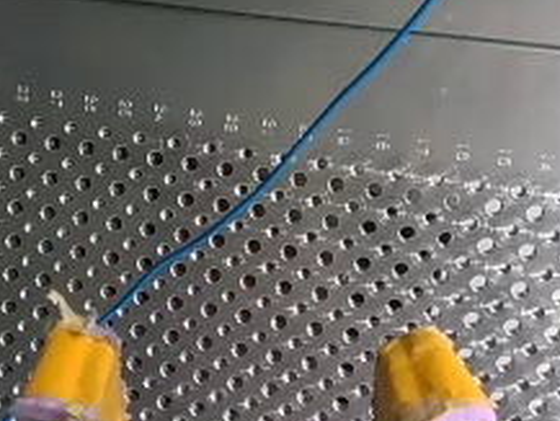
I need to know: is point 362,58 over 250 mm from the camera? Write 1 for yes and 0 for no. 1
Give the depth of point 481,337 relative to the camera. about 409 mm
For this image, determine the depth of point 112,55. about 416 mm
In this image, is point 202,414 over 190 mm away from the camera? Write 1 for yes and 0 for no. 1
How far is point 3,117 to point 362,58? about 201 mm
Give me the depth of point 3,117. about 431 mm
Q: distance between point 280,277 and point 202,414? about 94 mm
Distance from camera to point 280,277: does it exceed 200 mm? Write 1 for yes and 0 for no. 1
